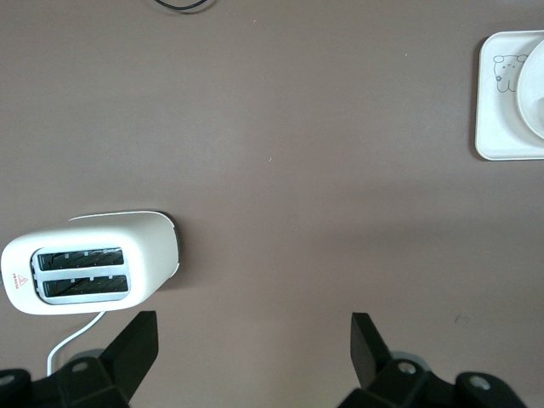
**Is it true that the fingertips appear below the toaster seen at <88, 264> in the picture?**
yes

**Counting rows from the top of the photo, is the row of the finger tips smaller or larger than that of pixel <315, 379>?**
smaller

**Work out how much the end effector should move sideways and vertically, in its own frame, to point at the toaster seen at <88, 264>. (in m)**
0.276 m to the left / 0.055 m down

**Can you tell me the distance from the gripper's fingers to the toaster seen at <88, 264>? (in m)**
approximately 0.438 m

